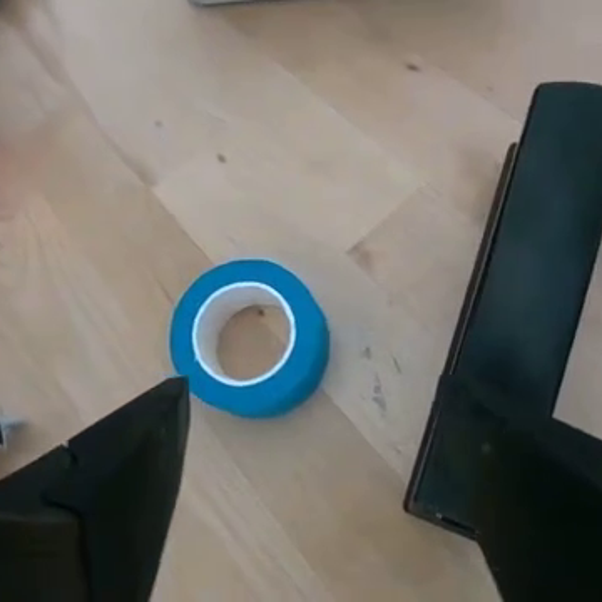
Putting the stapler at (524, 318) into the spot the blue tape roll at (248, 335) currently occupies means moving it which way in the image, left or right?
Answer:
left
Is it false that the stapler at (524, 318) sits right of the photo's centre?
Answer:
no
